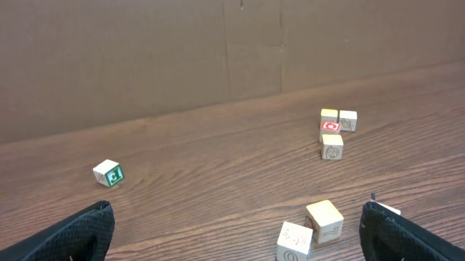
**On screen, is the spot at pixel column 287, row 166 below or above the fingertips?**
The spot at pixel column 287, row 166 appears above the fingertips in the picture.

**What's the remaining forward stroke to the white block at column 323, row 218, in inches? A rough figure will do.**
5 inches from the fingertips.

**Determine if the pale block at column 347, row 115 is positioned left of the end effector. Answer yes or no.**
no

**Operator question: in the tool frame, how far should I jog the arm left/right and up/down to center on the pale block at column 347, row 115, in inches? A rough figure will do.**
Move 9 inches right and 4 inches down.

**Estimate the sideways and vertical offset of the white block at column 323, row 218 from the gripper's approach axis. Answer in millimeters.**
Move 99 millimeters right and 125 millimeters down.

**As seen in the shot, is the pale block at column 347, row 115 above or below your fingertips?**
The pale block at column 347, row 115 appears above the fingertips in the shot.

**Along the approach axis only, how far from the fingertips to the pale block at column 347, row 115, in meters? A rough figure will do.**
0.35 meters.

